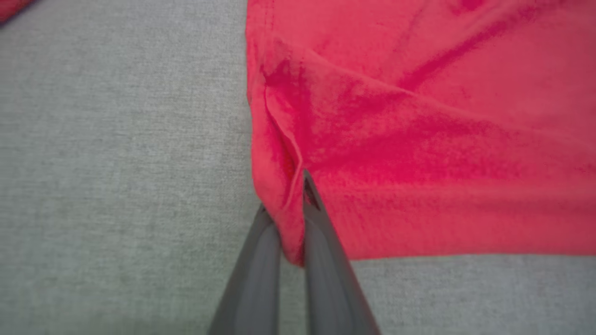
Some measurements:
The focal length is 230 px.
Q1. Could you work out the distance between pixel x=166, y=75 and pixel x=538, y=150 in m? No need to be exact. Return JSON.
A1. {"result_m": 0.21}

Q2. Could you work out the distance between pixel x=111, y=102 and pixel x=353, y=194 in m? No need to be exact. Return JSON.
A2. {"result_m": 0.14}

Q3. Could you work out the distance between pixel x=321, y=13 and pixel x=116, y=118 in m? No need to be exact. Return JSON.
A3. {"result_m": 0.14}

Q4. Could you estimate how far pixel x=538, y=150 is from the camera in m? No need to be exact. Return JSON.
A4. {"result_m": 0.12}

